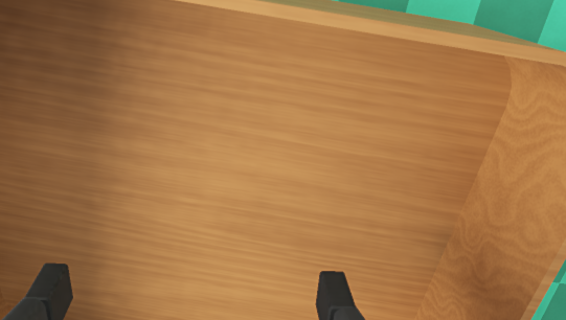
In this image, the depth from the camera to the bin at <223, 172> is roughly 171 mm.
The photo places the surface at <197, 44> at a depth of 149 mm.
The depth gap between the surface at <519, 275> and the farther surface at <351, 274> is 47 mm.
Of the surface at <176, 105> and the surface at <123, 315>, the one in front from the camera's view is the surface at <176, 105>.
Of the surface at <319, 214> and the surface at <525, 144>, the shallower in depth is the surface at <525, 144>.
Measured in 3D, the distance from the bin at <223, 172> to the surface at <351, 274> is 72 mm.
